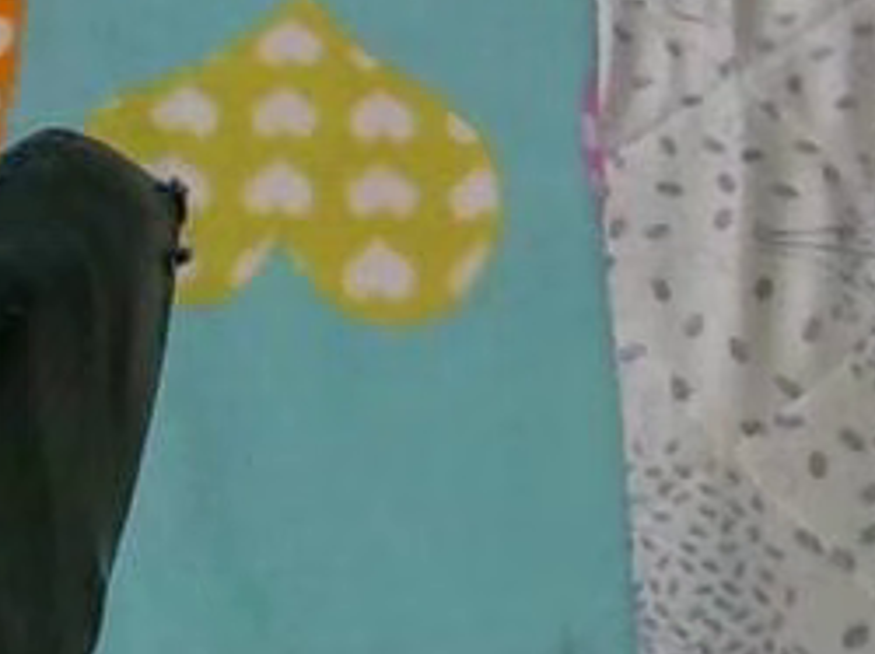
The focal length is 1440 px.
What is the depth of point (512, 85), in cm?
46.1
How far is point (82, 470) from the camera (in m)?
0.083
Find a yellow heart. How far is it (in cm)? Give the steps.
Position in the image: (302, 145)
Endpoints: (192, 252), (450, 111)
Apparent span = sqrt((450 - 192)**2 + (252 - 111)**2) = 294 px
Real span ~ 9.1 cm
Depth = focal length * real span / apparent span = 1440 * 9.1 / 294 = 44.6 cm
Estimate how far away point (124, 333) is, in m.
0.090
